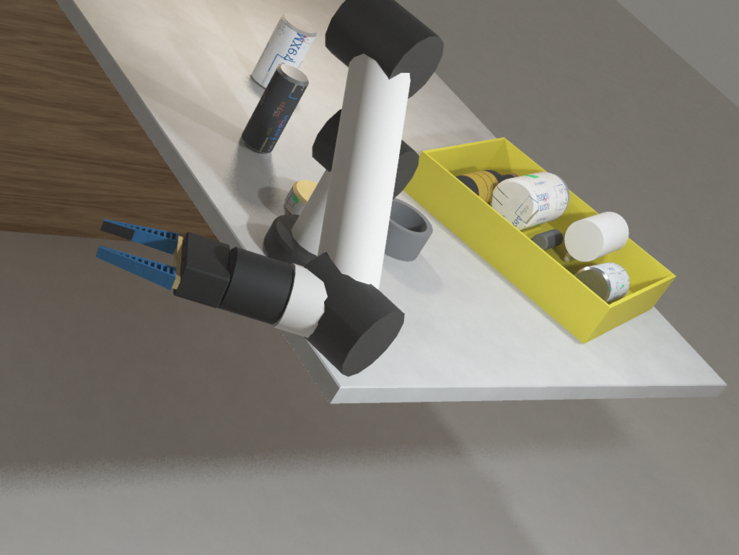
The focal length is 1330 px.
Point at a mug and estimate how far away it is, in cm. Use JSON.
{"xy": [595, 236], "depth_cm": 219.0}
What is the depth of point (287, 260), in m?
1.764
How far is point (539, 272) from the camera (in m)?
2.080
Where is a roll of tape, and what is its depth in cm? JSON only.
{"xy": [406, 231], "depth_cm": 194.9}
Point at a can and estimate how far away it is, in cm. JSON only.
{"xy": [605, 280], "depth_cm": 209.7}
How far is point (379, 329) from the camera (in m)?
1.453
